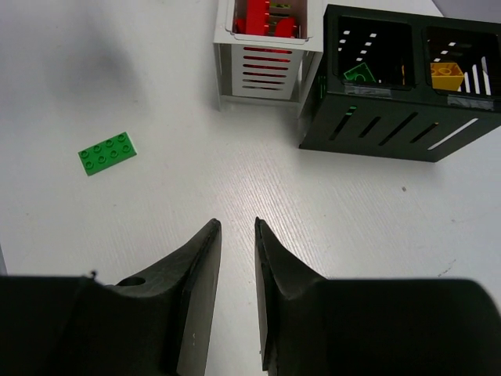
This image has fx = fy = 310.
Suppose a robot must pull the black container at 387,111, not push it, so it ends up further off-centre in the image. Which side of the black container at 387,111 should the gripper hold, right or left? right
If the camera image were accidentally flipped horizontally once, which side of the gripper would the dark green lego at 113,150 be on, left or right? right
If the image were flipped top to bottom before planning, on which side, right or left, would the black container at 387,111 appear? right
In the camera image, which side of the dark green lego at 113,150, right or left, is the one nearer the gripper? right
